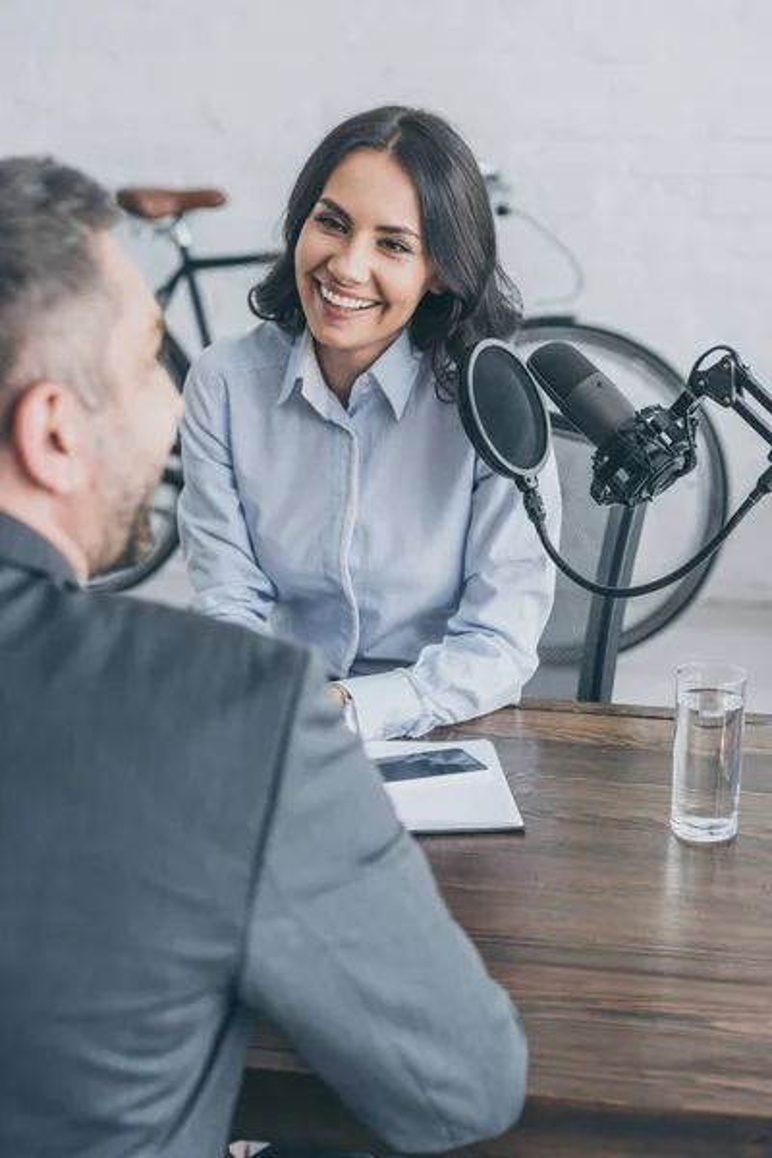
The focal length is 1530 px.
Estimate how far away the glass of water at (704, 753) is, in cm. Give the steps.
Edges: (714, 662), (704, 845)
Real span ≈ 14.9 cm
Span in pixels = sqrt((714 - 704)^2 + (845 - 662)^2) = 183 px
Depth = focal length * real span / span in pixels = 1530 * 14.9 / 183 = 124.6 cm
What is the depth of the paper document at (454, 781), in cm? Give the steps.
Edges: (367, 744), (523, 830)
Real span ≈ 15.2 cm
Span in pixels = sqrt((523 - 367)^2 + (830 - 744)^2) = 178 px
Depth = focal length * real span / span in pixels = 1530 * 15.2 / 178 = 130.7 cm
